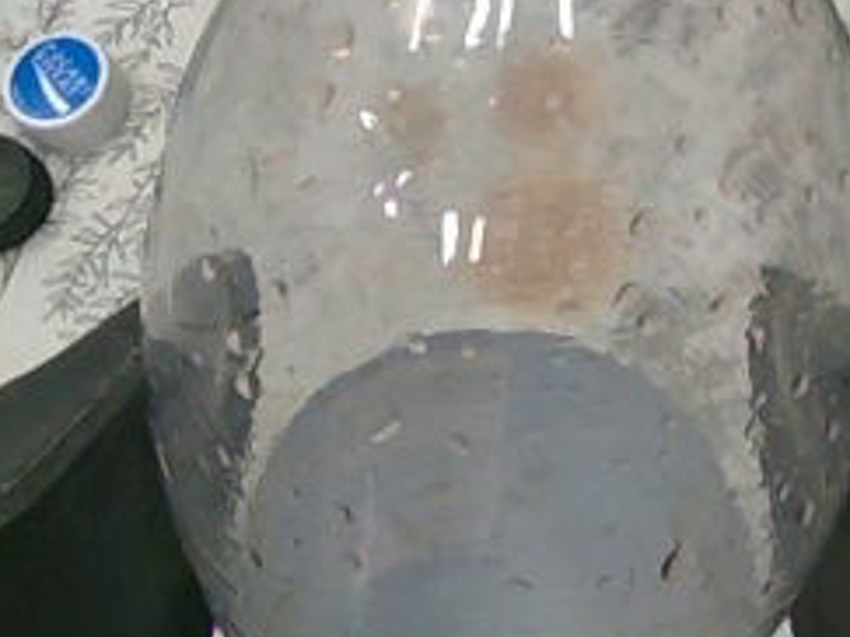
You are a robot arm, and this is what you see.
Query: If the image were displayed upside down on a monitor, which of the bottle at pixel (512, 295) or the white-faced blue cap at pixel (68, 92) would a viewer see further down the screen?
Result: the white-faced blue cap
Query: Which way should a wrist camera swing, right or left, to re-center its view from the white-faced blue cap at pixel (68, 92) to the bottle at pixel (512, 295)?
Result: right
Query: If the camera may only move in a straight line, which of the bottle at pixel (512, 295) or the white-faced blue cap at pixel (68, 92) is the shorter trip to bump?
Result: the bottle
Query: Does the bottle at pixel (512, 295) fail to be nearer the camera than the white-faced blue cap at pixel (68, 92)?
Result: no
Query: Would the claim 'the bottle at pixel (512, 295) sits to the left of the white-faced blue cap at pixel (68, 92) from the camera's view' be accurate?
Result: no
